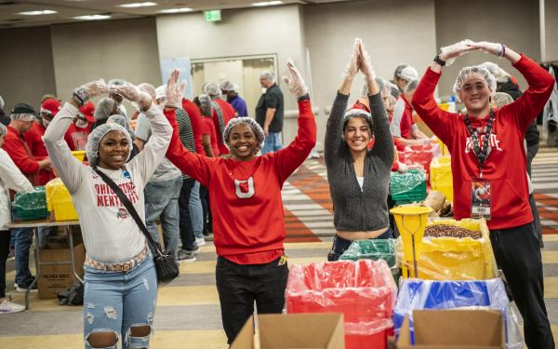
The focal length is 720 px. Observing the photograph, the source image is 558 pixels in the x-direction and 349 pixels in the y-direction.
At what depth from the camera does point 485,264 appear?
3127mm

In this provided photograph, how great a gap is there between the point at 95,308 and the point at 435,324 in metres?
2.11

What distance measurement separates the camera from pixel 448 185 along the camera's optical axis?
616cm

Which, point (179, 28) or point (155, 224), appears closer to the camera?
point (155, 224)

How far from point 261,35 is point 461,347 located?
15.5 meters

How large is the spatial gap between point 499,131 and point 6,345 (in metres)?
4.15

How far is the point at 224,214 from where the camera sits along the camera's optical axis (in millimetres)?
3730

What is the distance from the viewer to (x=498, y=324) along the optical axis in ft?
6.74

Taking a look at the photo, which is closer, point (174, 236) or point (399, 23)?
point (174, 236)

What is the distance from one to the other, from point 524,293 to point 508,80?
351 cm

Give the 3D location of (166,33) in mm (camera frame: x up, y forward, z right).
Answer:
(3390, 17312, -2710)

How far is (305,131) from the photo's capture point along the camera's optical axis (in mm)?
3770

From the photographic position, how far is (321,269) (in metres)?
2.75

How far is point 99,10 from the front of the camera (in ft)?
50.5

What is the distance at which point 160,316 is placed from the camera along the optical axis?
6.08 meters

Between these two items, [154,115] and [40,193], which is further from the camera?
[40,193]

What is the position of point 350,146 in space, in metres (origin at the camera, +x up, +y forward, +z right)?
(0.16, 4.02, 0.40)

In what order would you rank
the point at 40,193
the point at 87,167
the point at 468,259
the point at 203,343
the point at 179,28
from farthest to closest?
the point at 179,28
the point at 40,193
the point at 203,343
the point at 87,167
the point at 468,259

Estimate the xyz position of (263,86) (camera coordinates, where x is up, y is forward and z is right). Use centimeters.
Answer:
(159, 1302, -28)

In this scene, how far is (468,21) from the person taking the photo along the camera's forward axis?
1741 cm

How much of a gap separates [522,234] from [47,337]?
12.7 ft

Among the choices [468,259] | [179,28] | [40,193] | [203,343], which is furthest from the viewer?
[179,28]

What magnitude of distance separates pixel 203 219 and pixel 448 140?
18.3ft
